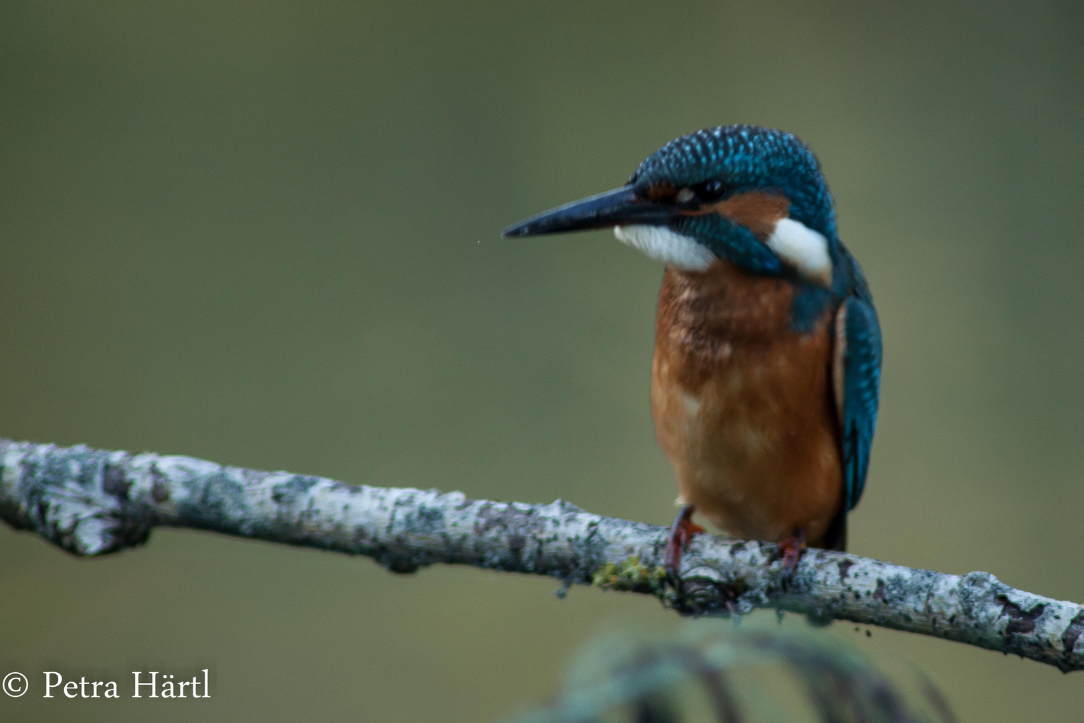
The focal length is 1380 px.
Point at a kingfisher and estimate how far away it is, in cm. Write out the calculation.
Pixel: (749, 336)
Opposite edges: (697, 131), (791, 570)
Size in pixels = √((791 - 697)² + (570 - 131)²) = 449 px
True size ≈ 11.0 cm
Distance = focal length · true size / size in pixels = 1380 · 11.0 / 449 = 33.8 cm
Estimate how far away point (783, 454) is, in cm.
34.6
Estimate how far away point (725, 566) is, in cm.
33.1
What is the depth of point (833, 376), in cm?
34.3
